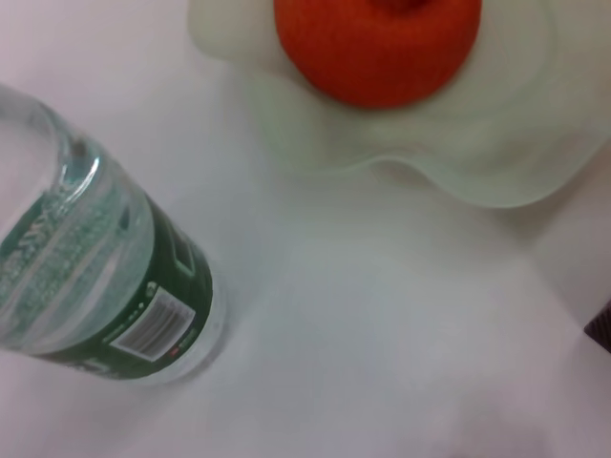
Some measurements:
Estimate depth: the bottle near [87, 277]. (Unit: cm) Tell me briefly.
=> The estimated depth of the bottle near [87, 277] from the camera is 14.2cm.
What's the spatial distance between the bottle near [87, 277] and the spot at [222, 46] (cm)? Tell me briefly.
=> Measured point to point, the bottle near [87, 277] and the spot at [222, 46] are 12.2cm apart.
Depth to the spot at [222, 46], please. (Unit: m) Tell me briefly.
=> The depth of the spot at [222, 46] is 0.229m.
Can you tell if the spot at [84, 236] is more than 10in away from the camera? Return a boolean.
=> false
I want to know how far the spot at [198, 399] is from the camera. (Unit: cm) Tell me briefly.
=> Measured from the camera, the spot at [198, 399] is 22.6cm away.
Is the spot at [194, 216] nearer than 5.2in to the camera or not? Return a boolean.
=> false
